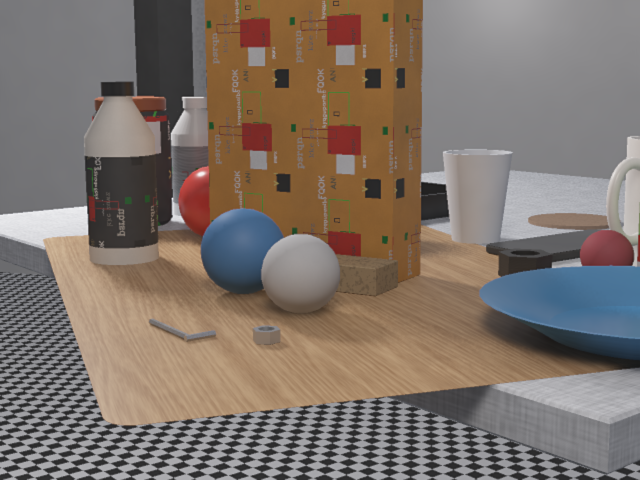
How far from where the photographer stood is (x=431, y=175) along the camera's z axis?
5.448 feet

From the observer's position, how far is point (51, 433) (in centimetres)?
231.5

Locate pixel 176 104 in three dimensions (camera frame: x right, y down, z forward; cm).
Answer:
(-34.7, -32.7, 242.3)

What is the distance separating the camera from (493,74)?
3400mm

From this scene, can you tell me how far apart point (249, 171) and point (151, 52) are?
63.50 inches

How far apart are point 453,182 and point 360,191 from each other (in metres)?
0.21

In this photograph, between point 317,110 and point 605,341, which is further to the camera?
point 317,110

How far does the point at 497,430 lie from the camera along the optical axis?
21.98 inches

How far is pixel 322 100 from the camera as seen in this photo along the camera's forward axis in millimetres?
823

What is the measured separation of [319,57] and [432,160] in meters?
2.73

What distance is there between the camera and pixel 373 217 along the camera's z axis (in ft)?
2.67

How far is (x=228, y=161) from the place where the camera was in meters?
0.89

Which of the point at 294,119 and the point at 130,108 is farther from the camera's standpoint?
the point at 130,108

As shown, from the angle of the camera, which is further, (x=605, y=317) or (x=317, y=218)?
(x=317, y=218)

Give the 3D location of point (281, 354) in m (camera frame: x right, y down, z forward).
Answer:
(-0.024, 0.071, 0.619)

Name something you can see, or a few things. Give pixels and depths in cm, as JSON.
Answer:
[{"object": "nut", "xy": [523, 261], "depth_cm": 82.3}]

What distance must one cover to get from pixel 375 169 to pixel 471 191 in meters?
0.21

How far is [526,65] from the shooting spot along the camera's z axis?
132.25 inches
